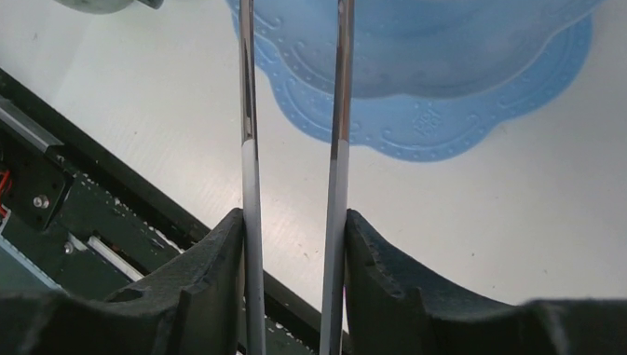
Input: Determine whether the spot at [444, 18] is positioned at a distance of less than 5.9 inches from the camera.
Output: Nope
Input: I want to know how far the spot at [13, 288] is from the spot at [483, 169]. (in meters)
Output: 0.481 meters
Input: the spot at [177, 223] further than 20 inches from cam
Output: Nope
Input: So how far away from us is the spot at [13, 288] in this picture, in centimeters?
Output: 41.8 centimeters
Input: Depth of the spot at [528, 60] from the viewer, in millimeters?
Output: 189 millimeters
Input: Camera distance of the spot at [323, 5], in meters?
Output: 0.214 meters
